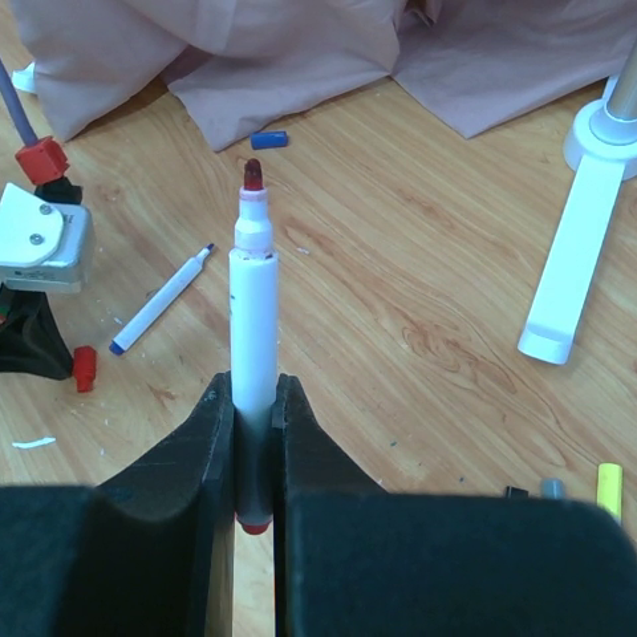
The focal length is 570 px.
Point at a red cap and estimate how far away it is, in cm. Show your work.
Location: (84, 370)
Edge pixels: (84, 347), (84, 392)
Size in the image = 392 - 347 = 45 px
Physical size ≈ 3.4 cm
Distance = focal length * physical size / size in the image = 570 * 3.4 / 45 = 43.1 cm
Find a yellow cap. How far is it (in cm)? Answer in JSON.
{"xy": [607, 470], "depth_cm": 33.0}
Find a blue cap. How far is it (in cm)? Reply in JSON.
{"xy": [275, 138], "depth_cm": 47.6}
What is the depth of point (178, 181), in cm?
48.8
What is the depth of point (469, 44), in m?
0.48
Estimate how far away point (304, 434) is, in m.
0.10
